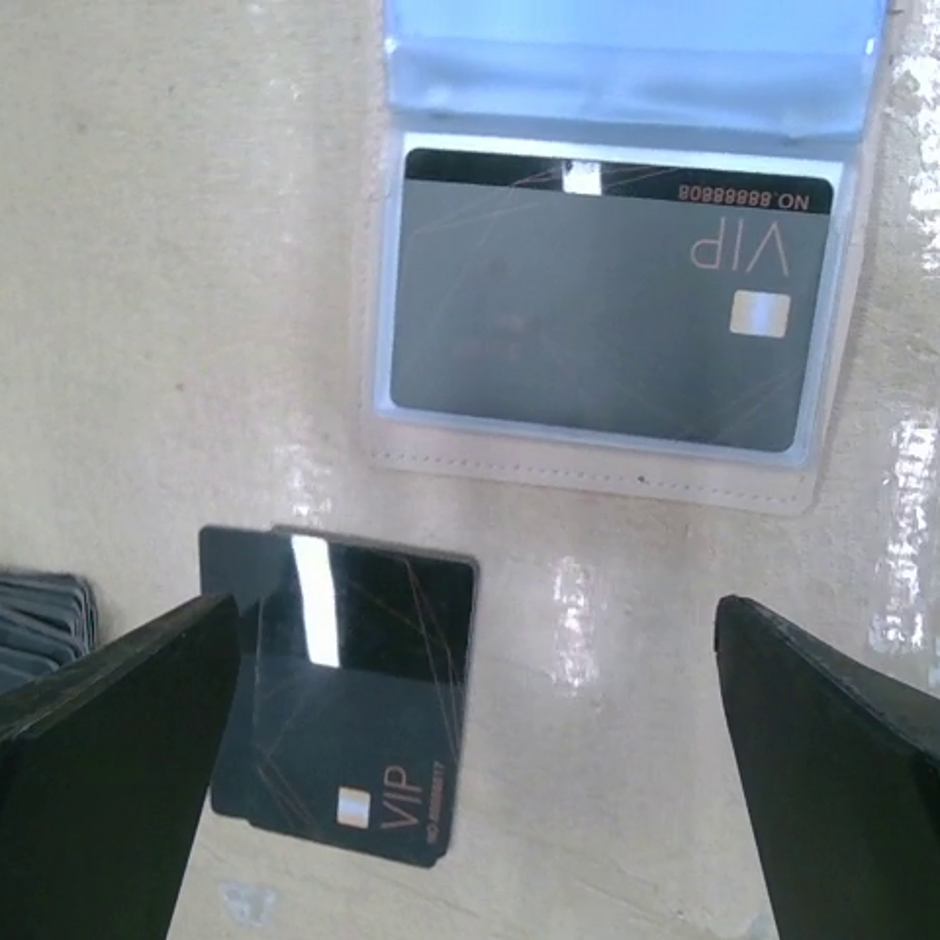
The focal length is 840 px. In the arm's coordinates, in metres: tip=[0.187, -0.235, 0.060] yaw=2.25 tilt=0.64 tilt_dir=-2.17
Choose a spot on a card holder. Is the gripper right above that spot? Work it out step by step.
Card holder: at (629, 147)
Where the gripper would land: (528, 530)
Error right in the picture: about 0.021 m
Error up in the picture: about 0.083 m
Picture right, in the arm's axes = (cos(yaw), sin(yaw)) = (cos(2.25), sin(2.25)) = (-0.628, 0.778)
Picture up, in the arm's axes = (-sin(yaw), cos(yaw)) = (-0.778, -0.628)
Move = error right * picture right + error up * picture up = 0.021 * (-0.628, 0.778) + 0.083 * (-0.778, -0.628) = (-0.078, -0.036) m
Target = tip + move = (0.187, -0.235) + (-0.078, -0.036) = (0.109, -0.271) m
Distance to move = sqrt((-0.078)^2 + (-0.036)^2) = 0.086 m
Lined up (within 0.02 m)? 0.086 >= 0.02, so no
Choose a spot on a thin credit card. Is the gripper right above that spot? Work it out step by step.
Thin credit card: at (606, 282)
Where the gripper would land: (528, 530)
Error right in the picture: about 0.018 m
Error up in the picture: about 0.057 m
Picture right, in the arm's axes = (cos(yaw), sin(yaw)) = (cos(2.25), sin(2.25)) = (-0.628, 0.778)
Picture up, in the arm's axes = (-sin(yaw), cos(yaw)) = (-0.778, -0.628)
Move = error right * picture right + error up * picture up = 0.018 * (-0.628, 0.778) + 0.057 * (-0.778, -0.628) = (-0.056, -0.022) m
Target = tip + move = (0.187, -0.235) + (-0.056, -0.022) = (0.131, -0.257) m
Distance to move = sqrt((-0.056)^2 + (-0.022)^2) = 0.060 m
Lined up (within 0.02 m)? 0.060 >= 0.02, so no
